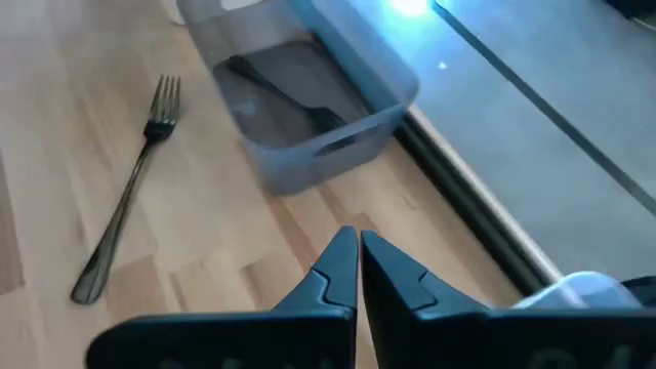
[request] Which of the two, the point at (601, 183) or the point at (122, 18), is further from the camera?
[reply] point at (601, 183)
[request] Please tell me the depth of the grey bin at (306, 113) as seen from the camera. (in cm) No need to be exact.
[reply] 33
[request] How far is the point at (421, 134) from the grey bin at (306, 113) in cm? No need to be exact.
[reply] 11
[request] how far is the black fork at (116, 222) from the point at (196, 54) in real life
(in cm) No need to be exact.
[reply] 20
